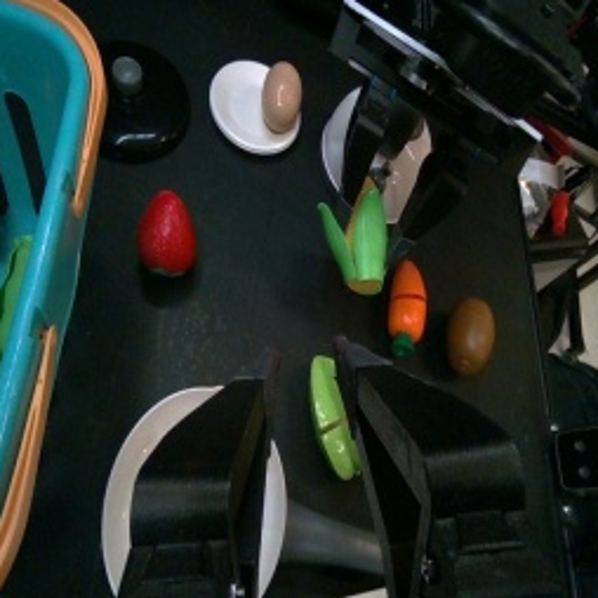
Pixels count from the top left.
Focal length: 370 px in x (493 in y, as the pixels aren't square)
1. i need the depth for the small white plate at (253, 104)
0.43 metres
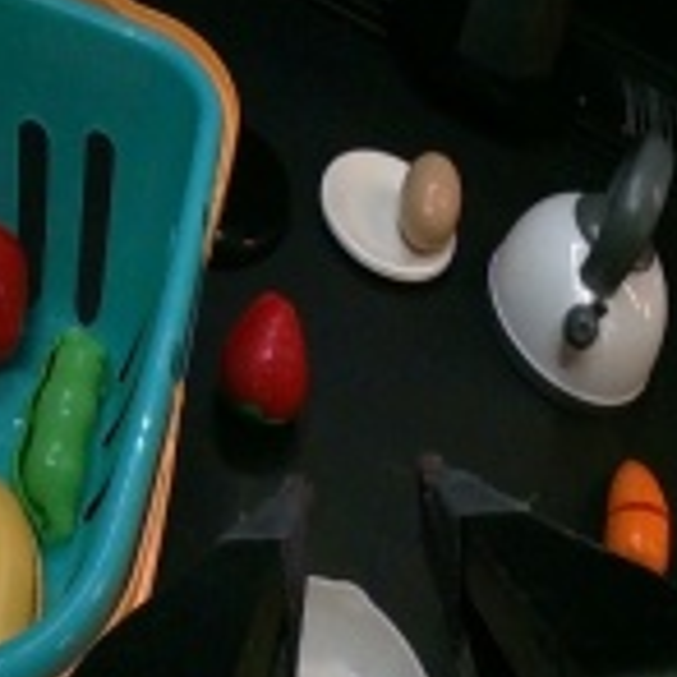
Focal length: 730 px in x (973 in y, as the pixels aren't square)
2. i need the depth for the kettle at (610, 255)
0.47 metres
